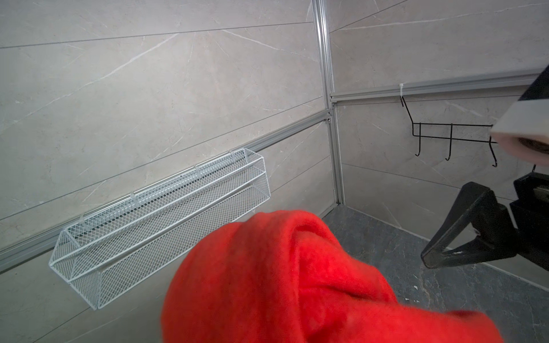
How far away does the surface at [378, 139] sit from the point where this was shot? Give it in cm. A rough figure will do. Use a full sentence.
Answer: Along the camera's viewing axis, the surface at [378, 139] is 72 cm out.
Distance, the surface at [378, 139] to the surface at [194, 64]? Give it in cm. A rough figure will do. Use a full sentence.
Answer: The vector from the surface at [378, 139] to the surface at [194, 64] has a length of 66 cm.
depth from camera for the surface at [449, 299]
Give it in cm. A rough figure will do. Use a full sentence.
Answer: The z-distance from the camera to the surface at [449, 299] is 49 cm.
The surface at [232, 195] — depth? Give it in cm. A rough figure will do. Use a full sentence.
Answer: The surface at [232, 195] has a depth from the camera of 62 cm.
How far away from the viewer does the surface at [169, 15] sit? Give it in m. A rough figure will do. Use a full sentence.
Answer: Measured from the camera, the surface at [169, 15] is 0.45 m away.
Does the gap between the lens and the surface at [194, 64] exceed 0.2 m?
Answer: Yep
